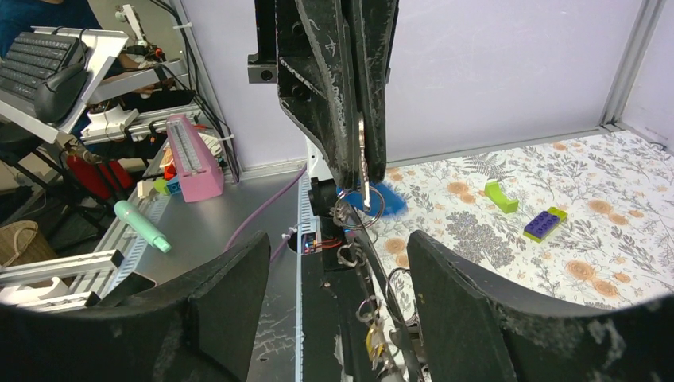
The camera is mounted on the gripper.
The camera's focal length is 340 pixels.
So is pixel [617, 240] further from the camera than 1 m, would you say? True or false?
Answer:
False.
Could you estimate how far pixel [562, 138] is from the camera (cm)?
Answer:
86.3 cm.
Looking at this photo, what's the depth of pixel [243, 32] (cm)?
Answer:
73.3 cm.
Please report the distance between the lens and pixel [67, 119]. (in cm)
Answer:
50.3 cm.
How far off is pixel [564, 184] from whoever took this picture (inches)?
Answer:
28.4 in.
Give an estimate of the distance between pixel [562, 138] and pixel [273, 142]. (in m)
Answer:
0.738 m.
